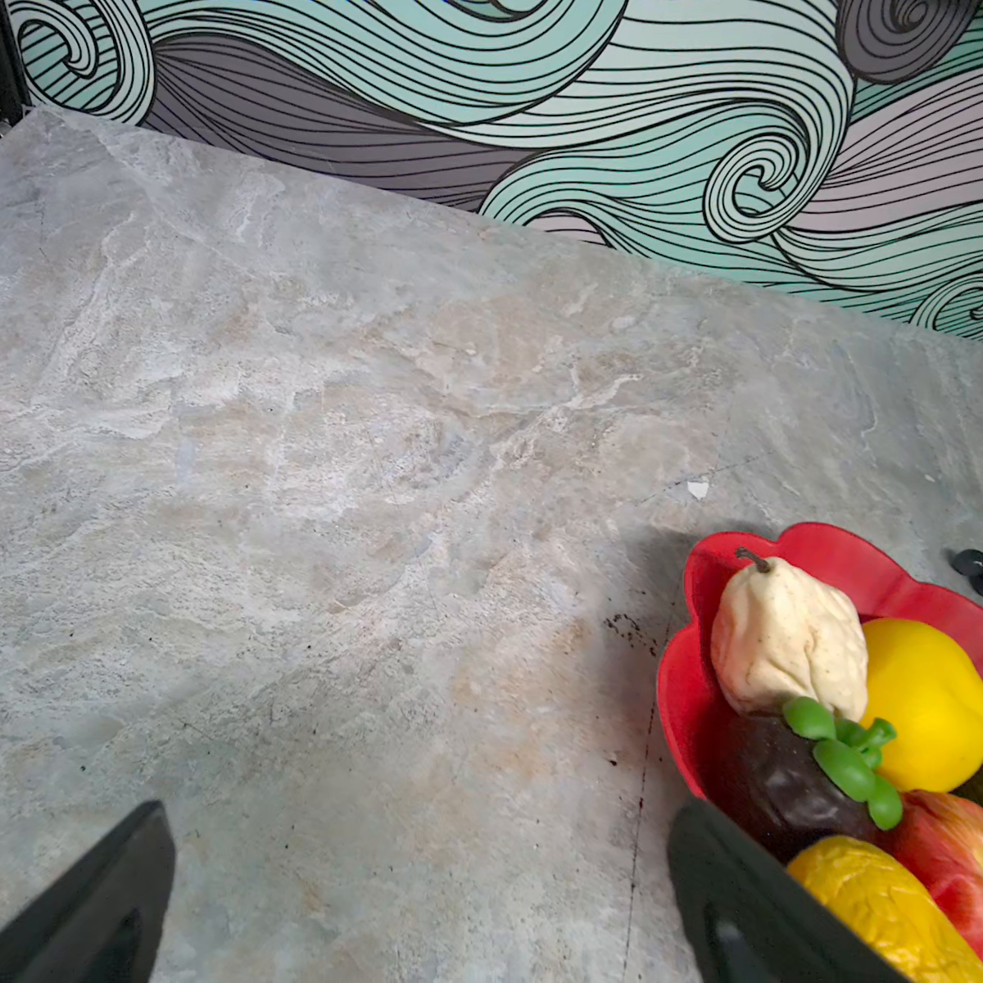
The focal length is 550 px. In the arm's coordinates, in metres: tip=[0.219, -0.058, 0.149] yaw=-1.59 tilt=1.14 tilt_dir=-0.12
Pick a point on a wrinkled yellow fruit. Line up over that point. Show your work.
Wrinkled yellow fruit: at (867, 889)
Going straight down, the gripper lands at: (330, 903)
Error right in the image ≈ 0.173 m
Error up in the image ≈ -0.001 m
Image right, in the arm's axes = (cos(yaw), sin(yaw)) = (cos(-1.59), sin(-1.59)) = (-0.019, -1.000)
Image up, in the arm's axes = (-sin(yaw), cos(yaw)) = (1.000, -0.019)
Move = error right × image right + error up × image up = 0.173 × (-0.019, -1.000) + (-0.001) × (1.000, -0.019) = (-0.004, -0.173) m
Goal = tip + move = (0.219, -0.058) + (-0.004, -0.173) = (0.215, -0.231) m
Length of the move = √((-0.004)² + (-0.173)²) = 0.173 m
Already lined up (within 0.02 m)? 0.173 ≥ 0.02, so no
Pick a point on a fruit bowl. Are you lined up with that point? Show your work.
Fruit bowl: at (839, 561)
Going straight down, the gripper lands at: (330, 903)
Error right in the image ≈ 0.275 m
Error up in the image ≈ 0.152 m
Image right, in the arm's axes = (cos(yaw), sin(yaw)) = (cos(-1.59), sin(-1.59)) = (-0.019, -1.000)
Image up, in the arm's axes = (-sin(yaw), cos(yaw)) = (1.000, -0.019)
Move = error right × image right + error up × image up = 0.275 × (-0.019, -1.000) + 0.152 × (1.000, -0.019) = (0.147, -0.278) m
Goal = tip + move = (0.219, -0.058) + (0.147, -0.278) = (0.366, -0.336) m
Length of the move = √(0.147² + (-0.278)²) = 0.314 m
Lined up (within 0.02 m)? 0.314 ≥ 0.02, so no
